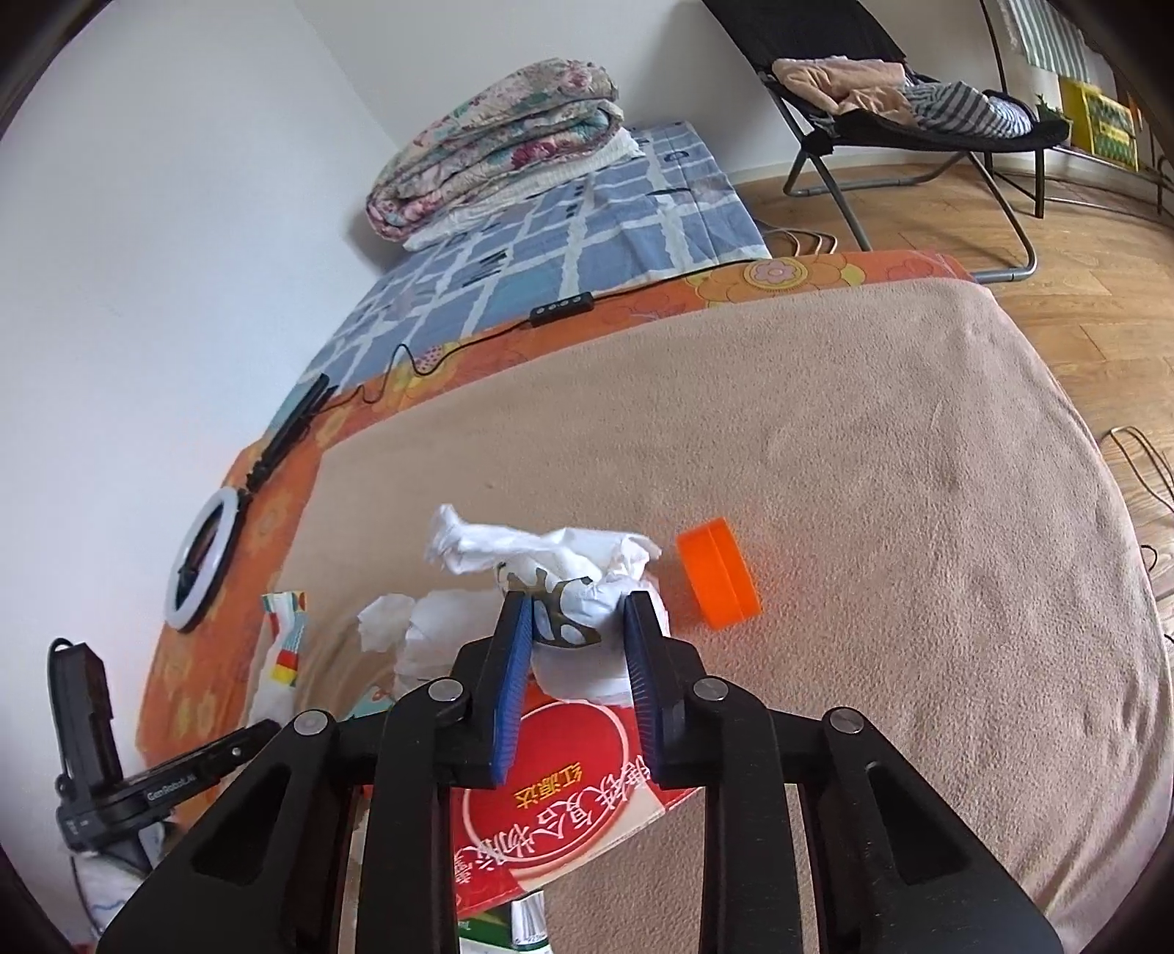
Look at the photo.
Prompt: I'd like to know the width of the orange lid. [inches] Just the number.
Response: 0.9

Prompt: Tell me the distance from the camera to the red packet. [inches] Just the number.
Response: 5.1

Prompt: For the crumpled white plastic bag and the orange lid, whose distance to the camera is larger?
Response: orange lid

